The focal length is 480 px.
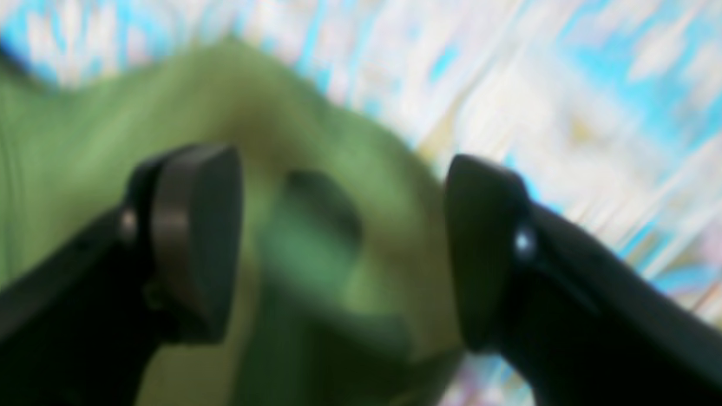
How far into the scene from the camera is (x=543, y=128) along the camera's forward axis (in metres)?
0.165

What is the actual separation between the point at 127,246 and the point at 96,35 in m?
0.159

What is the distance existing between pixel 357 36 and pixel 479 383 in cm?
13.0

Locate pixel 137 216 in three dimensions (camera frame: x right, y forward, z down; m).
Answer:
(-0.039, 0.080, 0.002)

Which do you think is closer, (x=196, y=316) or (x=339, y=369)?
(x=196, y=316)

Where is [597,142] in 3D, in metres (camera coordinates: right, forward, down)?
(0.078, 0.162, -0.020)

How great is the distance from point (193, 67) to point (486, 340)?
15.3 cm

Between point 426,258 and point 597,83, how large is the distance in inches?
3.22

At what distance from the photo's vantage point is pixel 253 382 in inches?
5.94

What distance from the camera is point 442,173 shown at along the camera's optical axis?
16.9cm

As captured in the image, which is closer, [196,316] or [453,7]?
[196,316]

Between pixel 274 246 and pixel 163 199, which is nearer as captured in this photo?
pixel 163 199

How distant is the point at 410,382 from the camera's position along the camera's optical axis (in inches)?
6.39

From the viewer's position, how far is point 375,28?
0.579ft

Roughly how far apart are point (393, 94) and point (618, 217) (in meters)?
0.085

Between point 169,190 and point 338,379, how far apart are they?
0.095m

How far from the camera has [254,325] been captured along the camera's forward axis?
0.152m

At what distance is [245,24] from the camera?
18.5 centimetres

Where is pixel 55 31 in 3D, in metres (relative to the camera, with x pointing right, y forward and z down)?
(-0.134, 0.199, -0.075)

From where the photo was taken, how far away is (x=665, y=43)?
6.34 inches

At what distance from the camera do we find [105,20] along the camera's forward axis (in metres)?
0.195
